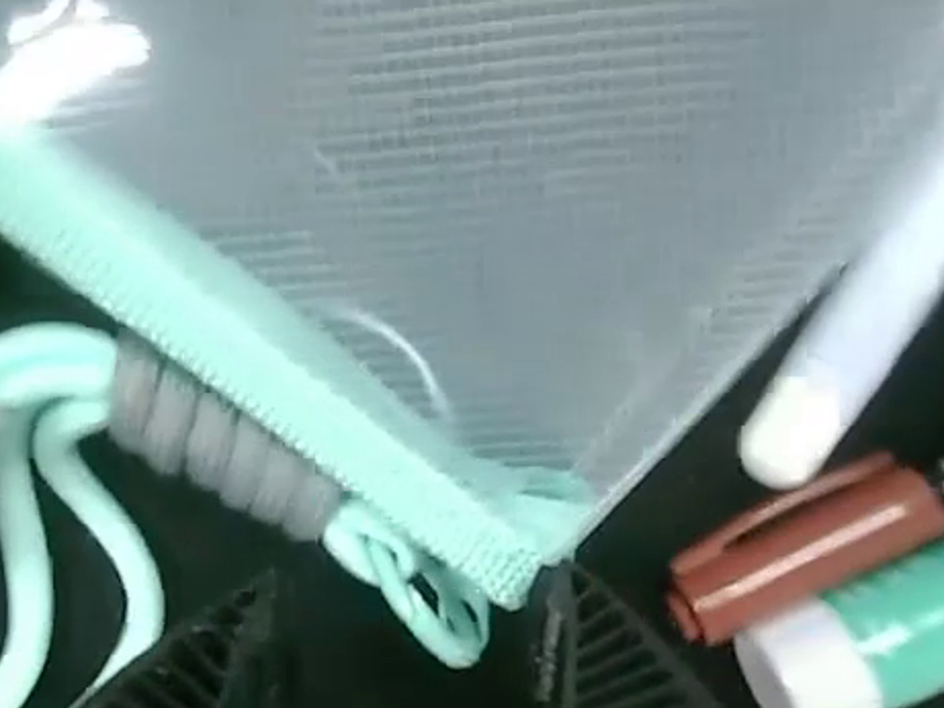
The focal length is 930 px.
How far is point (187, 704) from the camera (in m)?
0.10
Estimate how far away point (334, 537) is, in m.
0.14
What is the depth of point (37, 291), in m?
0.13
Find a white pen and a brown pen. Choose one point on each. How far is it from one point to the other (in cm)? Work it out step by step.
White pen: at (883, 297), depth: about 12.9 cm
Brown pen: at (875, 510), depth: about 13.4 cm
Offset in the image plane: about 3.0 cm
Depth offset = 13.4 - 12.9 = 0.5 cm
Total distance = sqrt(offset in the image plane^2 + depth offset^2) = sqrt(3.0^2 + 0.5^2) = 3.0 cm
